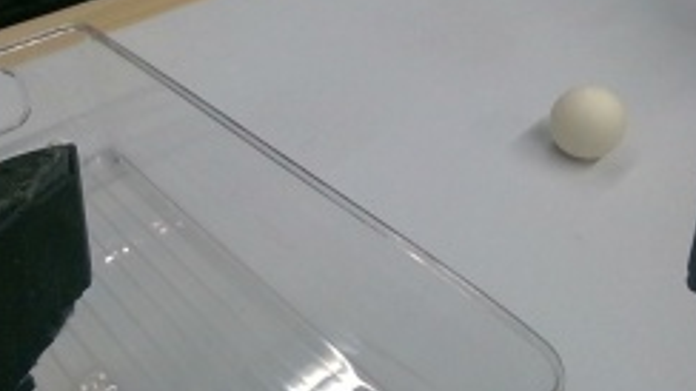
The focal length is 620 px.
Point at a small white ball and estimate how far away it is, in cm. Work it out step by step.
Pixel: (589, 121)
Edge pixels: (561, 148), (614, 95)
Span in the image = √((614 - 561)² + (148 - 95)²) = 75 px
True span ≈ 3.9 cm
Depth = focal length · true span / span in the image = 620 · 3.9 / 75 = 32.2 cm
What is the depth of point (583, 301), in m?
0.274
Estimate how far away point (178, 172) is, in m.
0.326
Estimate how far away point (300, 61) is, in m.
0.429
